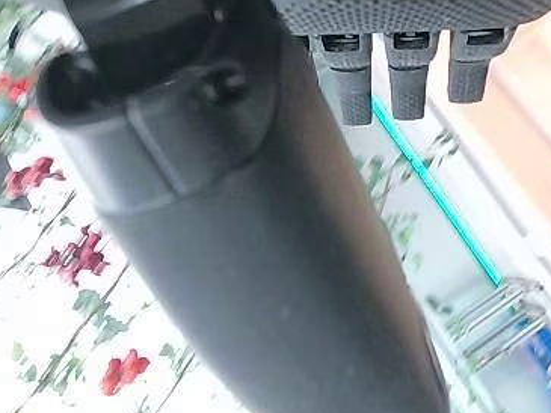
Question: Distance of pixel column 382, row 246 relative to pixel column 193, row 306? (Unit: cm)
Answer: Approximately 3.0 centimeters.

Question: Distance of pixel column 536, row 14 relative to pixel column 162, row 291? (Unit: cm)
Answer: Approximately 7.7 centimeters.

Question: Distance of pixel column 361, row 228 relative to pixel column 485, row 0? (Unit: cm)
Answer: Approximately 4.1 centimeters.

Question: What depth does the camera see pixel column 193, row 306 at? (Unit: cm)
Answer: Approximately 6.5 centimeters.

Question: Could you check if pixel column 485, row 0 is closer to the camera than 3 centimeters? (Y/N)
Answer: N.

